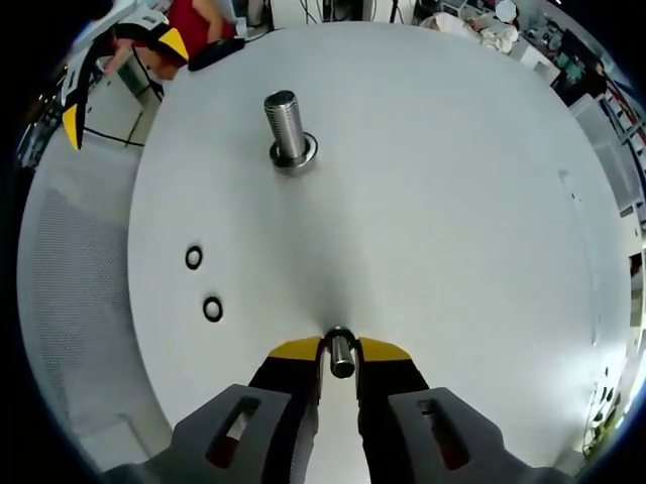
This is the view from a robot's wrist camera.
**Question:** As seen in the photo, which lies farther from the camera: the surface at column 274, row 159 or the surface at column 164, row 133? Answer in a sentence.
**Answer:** Between the surface at column 164, row 133 and the surface at column 274, row 159, the one that lies farther from the camera is the surface at column 164, row 133.

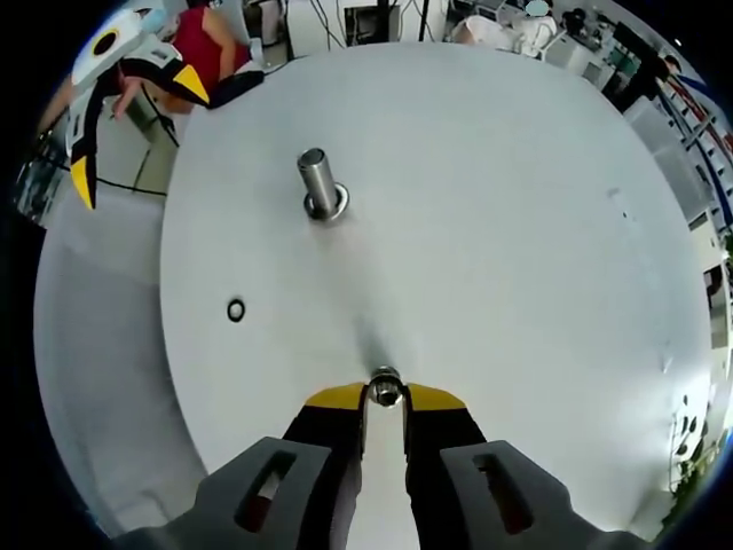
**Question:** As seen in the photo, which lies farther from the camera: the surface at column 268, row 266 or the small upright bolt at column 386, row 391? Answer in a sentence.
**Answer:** Between the small upright bolt at column 386, row 391 and the surface at column 268, row 266, the one that lies farther from the camera is the surface at column 268, row 266.

